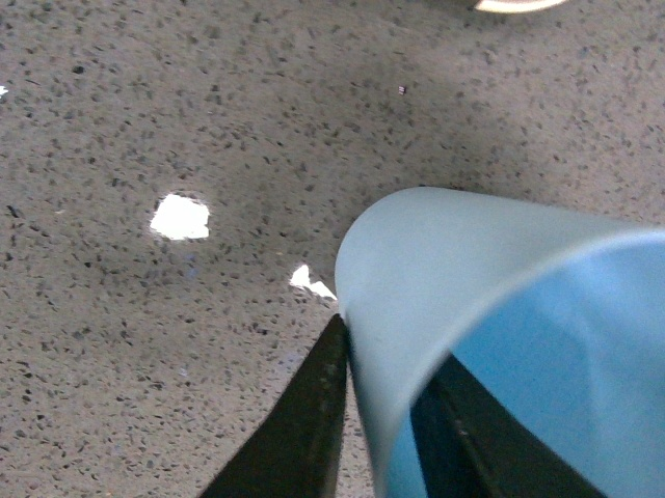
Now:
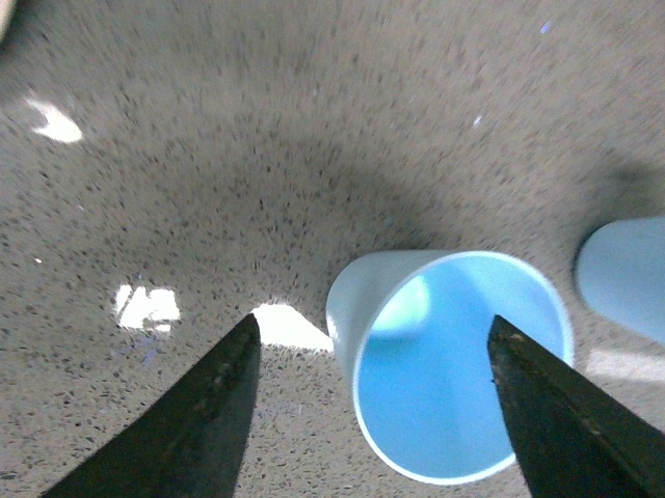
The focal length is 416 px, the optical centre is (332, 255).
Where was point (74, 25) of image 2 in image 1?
out of view
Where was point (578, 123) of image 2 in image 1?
out of view
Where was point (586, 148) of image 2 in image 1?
out of view
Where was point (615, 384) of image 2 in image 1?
out of view
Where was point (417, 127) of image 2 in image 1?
out of view
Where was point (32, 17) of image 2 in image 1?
out of view
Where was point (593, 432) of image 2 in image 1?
on the gripper
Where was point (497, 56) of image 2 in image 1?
out of view
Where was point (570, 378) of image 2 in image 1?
on the gripper
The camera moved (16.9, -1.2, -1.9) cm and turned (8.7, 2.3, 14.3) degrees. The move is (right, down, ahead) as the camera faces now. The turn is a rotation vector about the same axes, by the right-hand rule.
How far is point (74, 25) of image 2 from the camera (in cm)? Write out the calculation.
Same point in image 1: out of view, so can't triangulate
Depth: about 17.1 cm
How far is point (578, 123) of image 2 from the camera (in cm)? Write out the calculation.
Same point in image 1: out of view, so can't triangulate
Depth: about 24.5 cm
